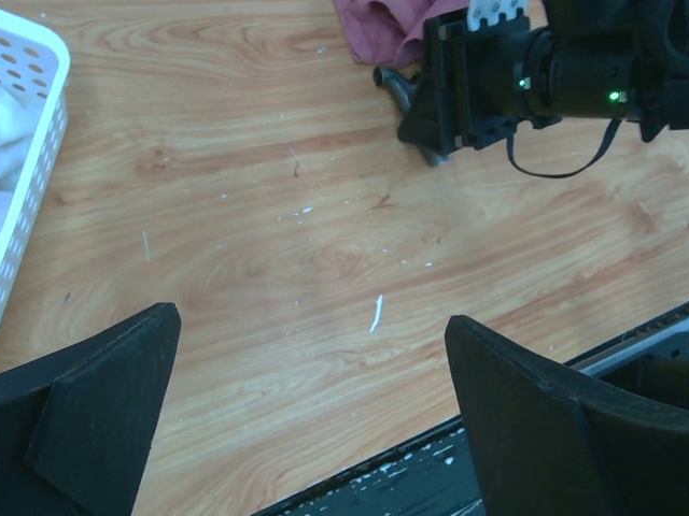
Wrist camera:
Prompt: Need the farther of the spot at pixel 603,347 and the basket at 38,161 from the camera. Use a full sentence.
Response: In terms of distance to the camera, between the spot at pixel 603,347 and the basket at 38,161 the larger belongs to the spot at pixel 603,347.

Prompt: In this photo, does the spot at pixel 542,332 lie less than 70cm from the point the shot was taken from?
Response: Yes.

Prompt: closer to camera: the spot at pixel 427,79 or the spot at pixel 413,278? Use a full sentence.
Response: In this photo, of the spot at pixel 427,79 and the spot at pixel 413,278, the one closer to the camera is the spot at pixel 427,79.

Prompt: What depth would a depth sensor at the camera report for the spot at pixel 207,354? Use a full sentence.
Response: Relative to the camera, the spot at pixel 207,354 sits at a depth of 33.5cm.

